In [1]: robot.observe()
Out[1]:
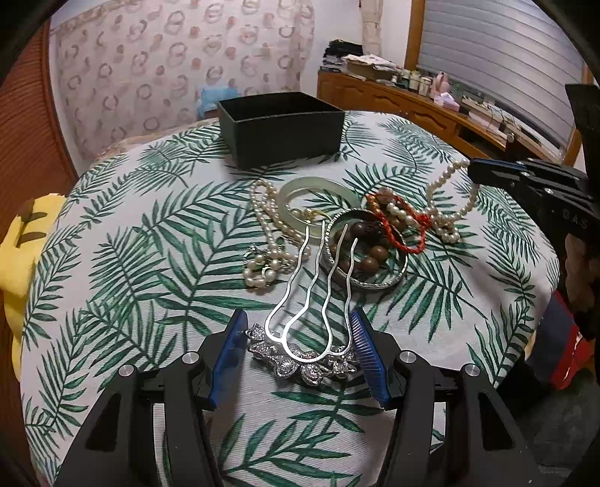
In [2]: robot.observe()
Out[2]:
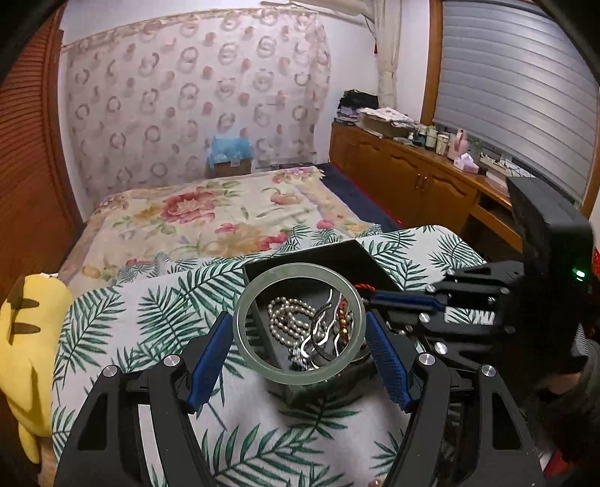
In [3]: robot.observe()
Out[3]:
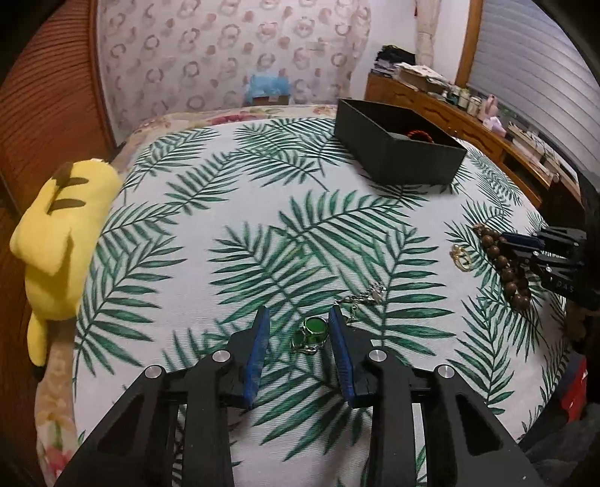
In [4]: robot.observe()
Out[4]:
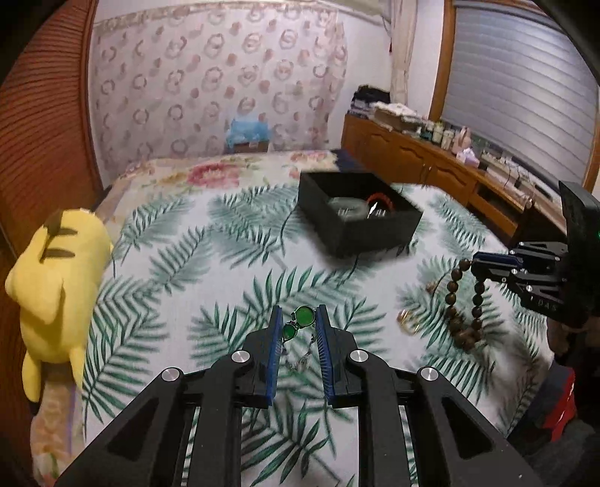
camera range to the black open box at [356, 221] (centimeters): 23.5
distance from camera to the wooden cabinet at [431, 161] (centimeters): 129.5
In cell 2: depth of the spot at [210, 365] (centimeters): 8.1
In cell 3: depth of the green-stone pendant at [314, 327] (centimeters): 12.4
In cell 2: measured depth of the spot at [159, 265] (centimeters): 58.7
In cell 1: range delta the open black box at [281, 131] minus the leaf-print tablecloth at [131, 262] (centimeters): 6.2
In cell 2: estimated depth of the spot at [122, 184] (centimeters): 148.1
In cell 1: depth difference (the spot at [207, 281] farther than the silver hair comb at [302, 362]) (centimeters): 3.8
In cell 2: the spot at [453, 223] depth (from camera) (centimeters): 112.8
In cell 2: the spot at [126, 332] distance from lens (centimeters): 19.4
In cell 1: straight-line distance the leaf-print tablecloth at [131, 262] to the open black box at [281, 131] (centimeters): 18.7
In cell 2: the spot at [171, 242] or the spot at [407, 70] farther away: spot at [407, 70]
